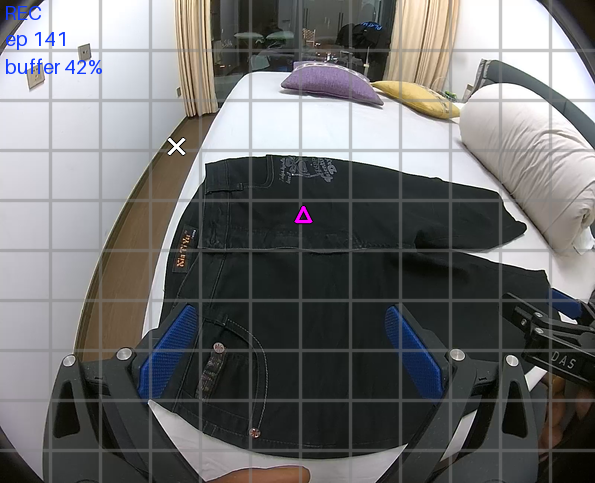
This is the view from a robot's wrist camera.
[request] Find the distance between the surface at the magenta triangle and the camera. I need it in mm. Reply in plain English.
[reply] Looking through the camera, the surface at the magenta triangle is about 313mm away.
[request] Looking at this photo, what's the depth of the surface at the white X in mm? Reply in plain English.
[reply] The surface at the white X has a depth from the camera of 1884mm.
